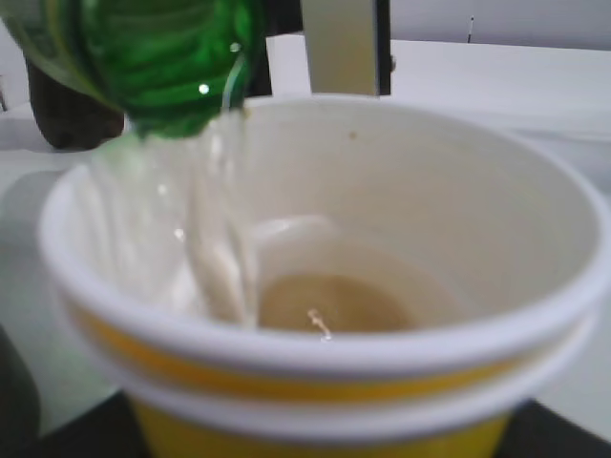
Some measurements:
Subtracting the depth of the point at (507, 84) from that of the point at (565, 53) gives ninety millimetres.
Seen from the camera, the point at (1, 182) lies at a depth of three hundred four millimetres.
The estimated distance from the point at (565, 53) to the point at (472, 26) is one hundred thirty-one millimetres.
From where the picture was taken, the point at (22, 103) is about four hundred forty-nine millimetres away.
